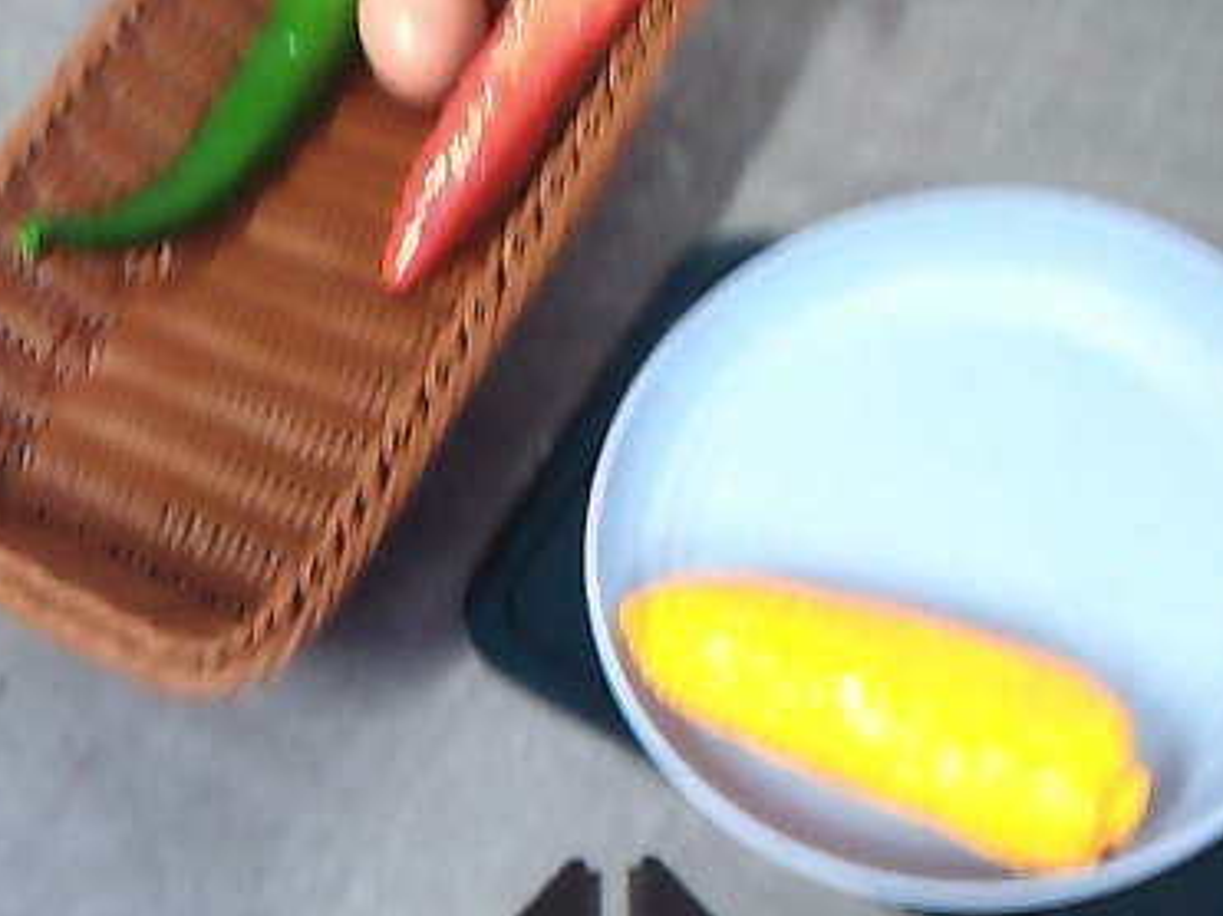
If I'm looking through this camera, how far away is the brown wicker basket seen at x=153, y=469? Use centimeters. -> It's 48.2 cm away.
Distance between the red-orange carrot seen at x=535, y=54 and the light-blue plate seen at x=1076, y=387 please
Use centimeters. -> 19.0 cm or so.
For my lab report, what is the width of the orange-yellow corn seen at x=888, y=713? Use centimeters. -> The orange-yellow corn seen at x=888, y=713: about 4.7 cm.
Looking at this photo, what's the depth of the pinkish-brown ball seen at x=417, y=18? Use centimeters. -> Roughly 49.7 cm from the viewpoint.
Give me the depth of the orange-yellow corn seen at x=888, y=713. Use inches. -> 13.9 in from the camera.
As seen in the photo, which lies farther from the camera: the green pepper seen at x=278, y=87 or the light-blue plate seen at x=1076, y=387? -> The green pepper is the farther one.
